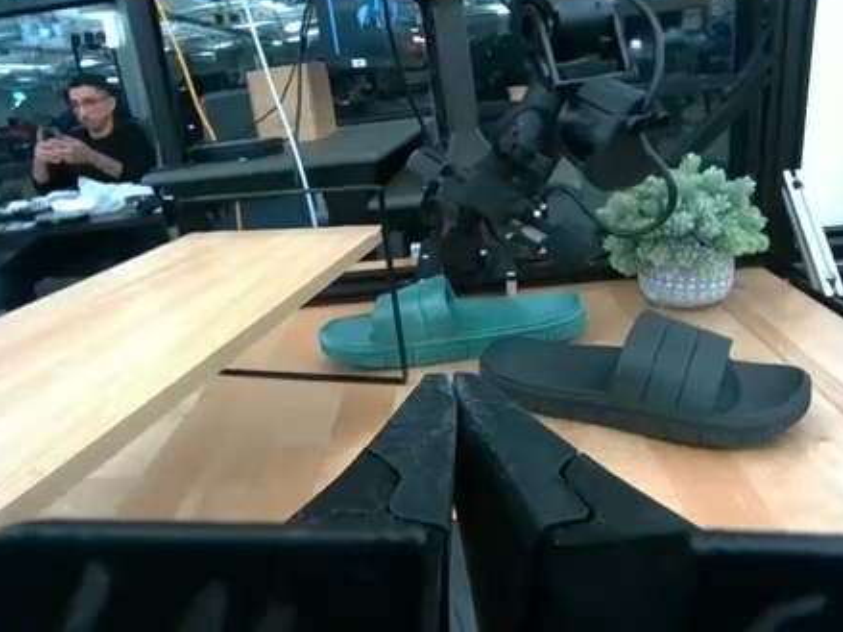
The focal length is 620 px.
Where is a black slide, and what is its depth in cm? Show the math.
Location: (661, 388)
Edges: (502, 342), (806, 407)
Size in pixels = √((806 - 502)² + (407 - 342)²) = 311 px
Real size ≈ 22.3 cm
Distance = focal length × real size / size in pixels = 620 × 22.3 / 311 = 44.5 cm
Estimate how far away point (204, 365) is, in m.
0.302
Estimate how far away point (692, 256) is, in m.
0.596
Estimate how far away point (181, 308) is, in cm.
38.0
